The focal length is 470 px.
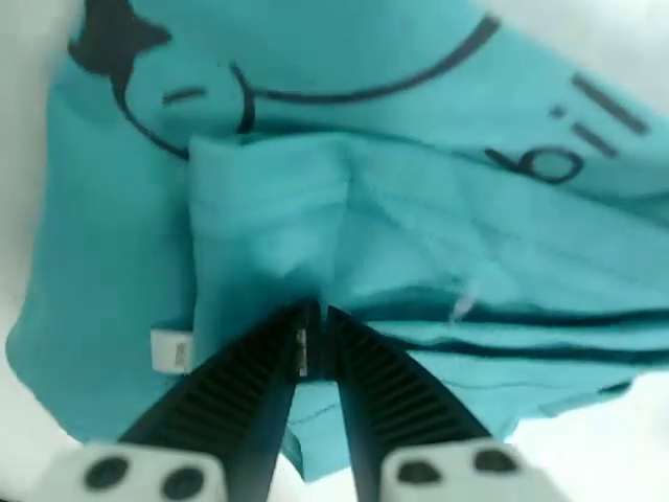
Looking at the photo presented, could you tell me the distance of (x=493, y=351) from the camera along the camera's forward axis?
14.6cm

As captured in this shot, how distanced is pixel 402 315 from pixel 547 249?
4.4 cm

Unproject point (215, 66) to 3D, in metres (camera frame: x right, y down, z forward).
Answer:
(-0.028, -0.041, 0.104)

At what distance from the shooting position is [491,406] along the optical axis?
0.520ft

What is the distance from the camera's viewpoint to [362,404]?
0.09m

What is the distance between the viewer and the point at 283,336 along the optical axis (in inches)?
4.51

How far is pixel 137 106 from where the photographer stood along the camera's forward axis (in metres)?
0.11

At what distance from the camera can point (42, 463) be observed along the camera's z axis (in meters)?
0.21

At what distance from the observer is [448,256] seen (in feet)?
0.42

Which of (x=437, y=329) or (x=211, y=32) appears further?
(x=437, y=329)

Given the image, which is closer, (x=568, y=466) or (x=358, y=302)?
(x=358, y=302)

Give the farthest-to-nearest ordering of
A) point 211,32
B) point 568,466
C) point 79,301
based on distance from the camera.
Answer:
point 568,466 > point 79,301 > point 211,32

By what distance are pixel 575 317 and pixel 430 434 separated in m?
0.08

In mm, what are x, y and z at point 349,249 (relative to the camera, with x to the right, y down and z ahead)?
(1, -1, 127)

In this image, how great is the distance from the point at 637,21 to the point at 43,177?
15.0 centimetres

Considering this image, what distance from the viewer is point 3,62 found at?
0.370 feet

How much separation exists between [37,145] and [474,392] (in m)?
0.15
